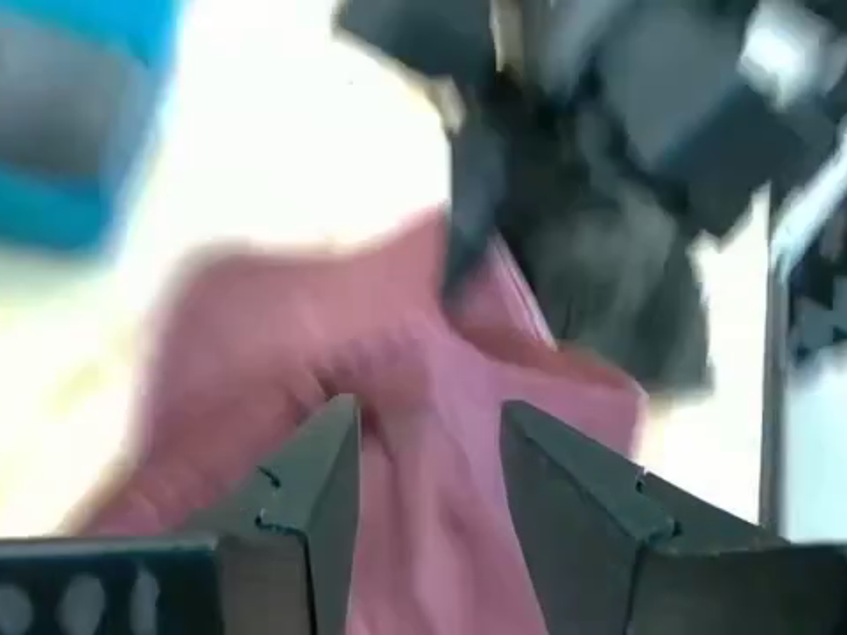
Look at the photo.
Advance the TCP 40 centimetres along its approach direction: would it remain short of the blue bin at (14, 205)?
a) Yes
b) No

b

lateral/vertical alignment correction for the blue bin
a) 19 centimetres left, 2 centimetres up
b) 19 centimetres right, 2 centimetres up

a

